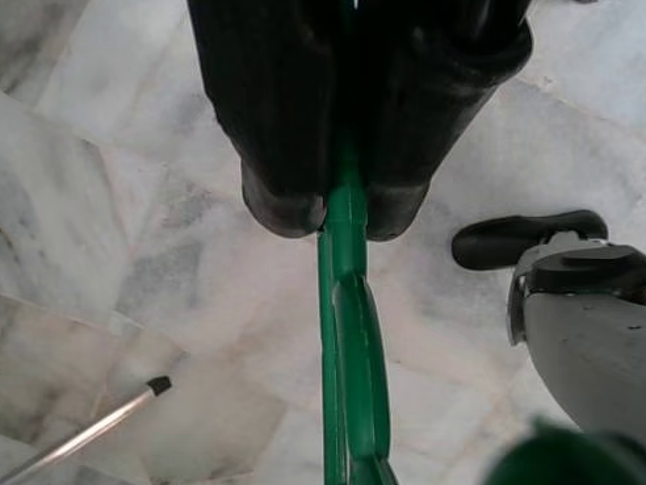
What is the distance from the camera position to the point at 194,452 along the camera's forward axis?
35.04 inches

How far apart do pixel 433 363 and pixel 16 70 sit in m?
0.738

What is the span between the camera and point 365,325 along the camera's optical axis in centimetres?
7.2

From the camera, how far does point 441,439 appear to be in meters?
0.818

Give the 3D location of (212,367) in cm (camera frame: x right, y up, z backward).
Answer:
(-18.0, -20.3, -83.2)

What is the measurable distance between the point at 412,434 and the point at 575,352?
598 millimetres

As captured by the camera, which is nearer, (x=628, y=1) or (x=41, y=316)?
(x=628, y=1)

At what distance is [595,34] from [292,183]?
2.287 ft

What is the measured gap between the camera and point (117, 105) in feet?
2.401

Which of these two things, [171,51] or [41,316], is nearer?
[171,51]

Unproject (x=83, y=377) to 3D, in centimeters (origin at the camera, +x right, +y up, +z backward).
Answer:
(-41.6, -23.5, -87.5)

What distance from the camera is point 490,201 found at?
27.58 inches

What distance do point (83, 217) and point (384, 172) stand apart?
80.5 centimetres

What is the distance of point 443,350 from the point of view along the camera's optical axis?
77.0 centimetres

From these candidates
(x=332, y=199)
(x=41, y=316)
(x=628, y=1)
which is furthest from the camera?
(x=41, y=316)

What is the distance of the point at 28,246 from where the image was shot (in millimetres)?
814

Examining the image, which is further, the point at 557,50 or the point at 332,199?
the point at 557,50

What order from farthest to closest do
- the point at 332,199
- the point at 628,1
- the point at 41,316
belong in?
the point at 41,316 → the point at 628,1 → the point at 332,199

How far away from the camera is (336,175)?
77mm

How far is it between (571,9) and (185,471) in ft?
2.972

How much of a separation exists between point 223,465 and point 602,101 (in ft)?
2.604

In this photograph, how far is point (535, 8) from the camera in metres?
0.642

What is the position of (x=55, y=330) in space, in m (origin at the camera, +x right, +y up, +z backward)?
(-0.451, -0.148, -0.853)
